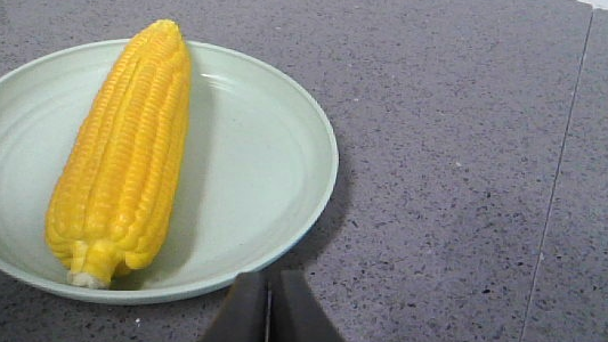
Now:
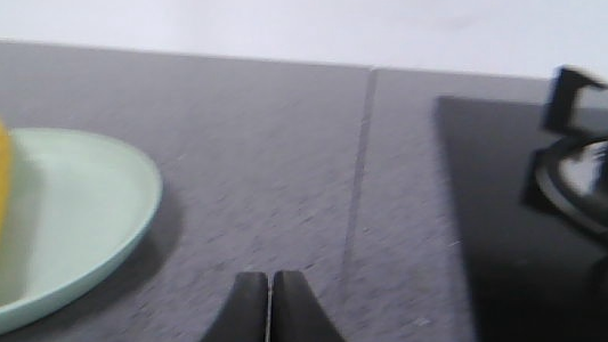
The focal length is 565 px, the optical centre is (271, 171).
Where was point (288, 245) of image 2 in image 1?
[465, 256]
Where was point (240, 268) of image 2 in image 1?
[411, 274]
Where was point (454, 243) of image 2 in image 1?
out of view
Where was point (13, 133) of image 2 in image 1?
[191, 49]
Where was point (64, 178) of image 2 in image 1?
[238, 116]
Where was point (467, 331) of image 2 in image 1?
out of view
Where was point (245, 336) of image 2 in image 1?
on the gripper
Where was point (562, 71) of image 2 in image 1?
out of view
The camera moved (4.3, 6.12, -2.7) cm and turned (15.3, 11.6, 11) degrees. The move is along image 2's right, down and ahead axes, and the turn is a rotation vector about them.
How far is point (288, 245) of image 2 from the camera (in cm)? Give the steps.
Match in image 1: (465, 256)
Lens distortion: small
Corrected for the turn = (465, 256) rotated by (-15.3, -11.6, -11) degrees = (380, 382)
Disparity in y = 382 - 245 = 137 px
Pixels from centre = 382 - 171 = 211 px
Depth = (focal length × move down - pixels from centre × move ahead) / disparity = (565 × 6.12 - 211 × (-2.7)) / 137 = (3457.8 - (-569.7)) / 137 = 4027.5 / 137 = 29.4 cm
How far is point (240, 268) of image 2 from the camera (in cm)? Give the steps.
Match in image 1: (411, 274)
Lens distortion: small
Corrected for the turn = (411, 274) rotated by (-15.3, -11.6, -11) degrees = (333, 415)
Disparity in y = 415 - 268 = 147 px
Pixels from centre = 415 - 171 = 244 px
Depth = (focal length × move down - pixels from centre × move ahead) / disparity = (565 × 6.12 - 244 × (-2.7)) / 147 = (3457.8 - (-658.8)) / 147 = 4116.6 / 147 = 28.0 cm
